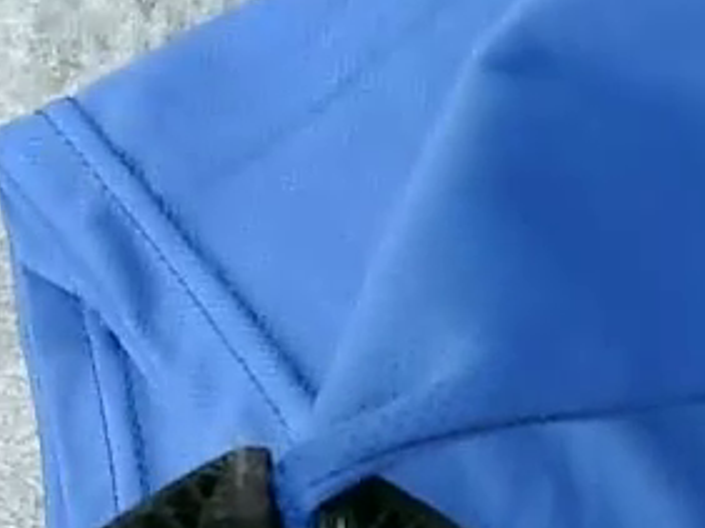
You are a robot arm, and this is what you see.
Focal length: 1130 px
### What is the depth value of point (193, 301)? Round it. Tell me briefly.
Approximately 8 in.

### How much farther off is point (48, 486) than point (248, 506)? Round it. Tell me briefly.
Roughly 4 in farther from the camera.

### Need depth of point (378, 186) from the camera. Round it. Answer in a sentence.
The camera is 7 in from point (378, 186).

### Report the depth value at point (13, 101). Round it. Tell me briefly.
Roughly 9 in from the viewpoint.

